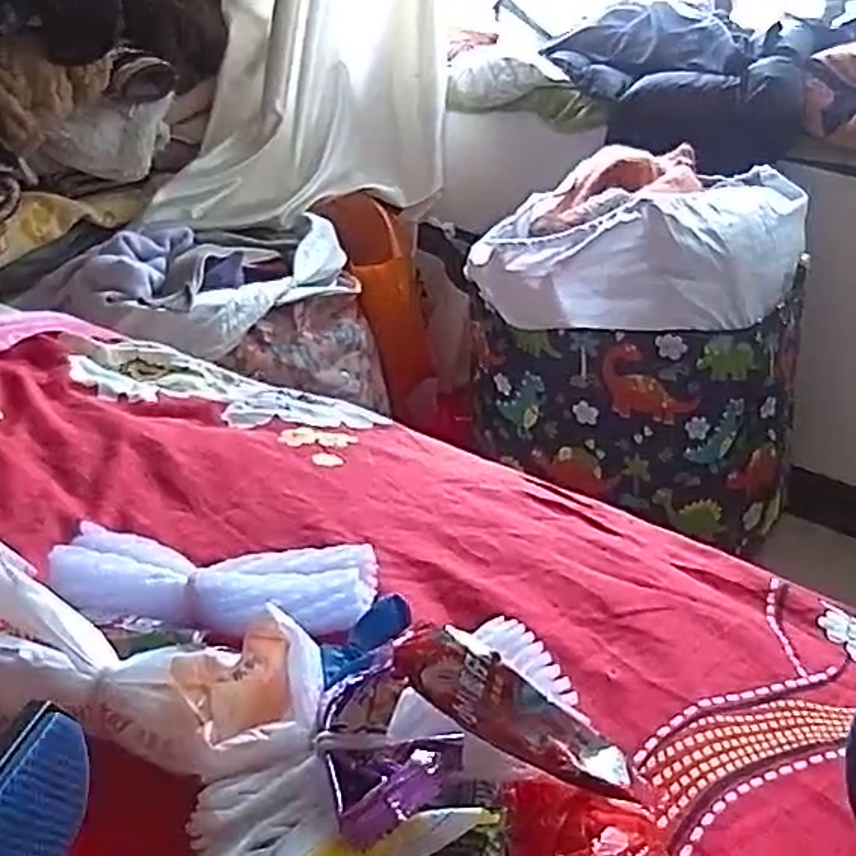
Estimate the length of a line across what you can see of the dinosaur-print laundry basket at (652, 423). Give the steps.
True size ~ 50.2 cm
Edge pixels: (472, 402), (791, 408)
Size in pixels = sqrt((791 - 472)**2 + (408 - 402)**2) = 319 px
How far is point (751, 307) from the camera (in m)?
1.241
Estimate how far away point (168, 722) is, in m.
0.293
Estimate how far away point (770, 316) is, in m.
1.272
